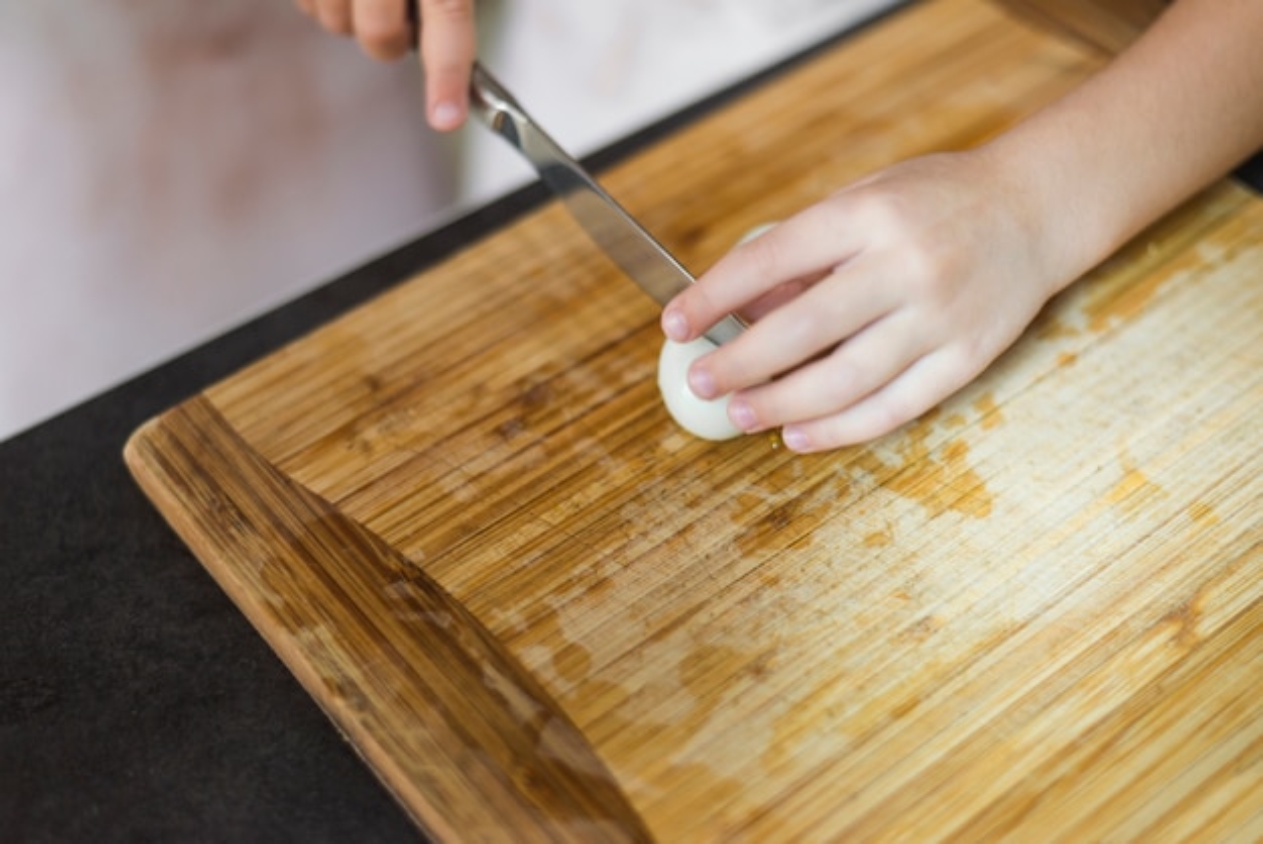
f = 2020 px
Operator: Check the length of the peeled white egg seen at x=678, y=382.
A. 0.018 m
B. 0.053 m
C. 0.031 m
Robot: B
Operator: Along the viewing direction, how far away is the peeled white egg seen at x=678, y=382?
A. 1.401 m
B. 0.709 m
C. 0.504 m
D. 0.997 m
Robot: C
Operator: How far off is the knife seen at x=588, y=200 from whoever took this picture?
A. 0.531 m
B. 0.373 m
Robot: A
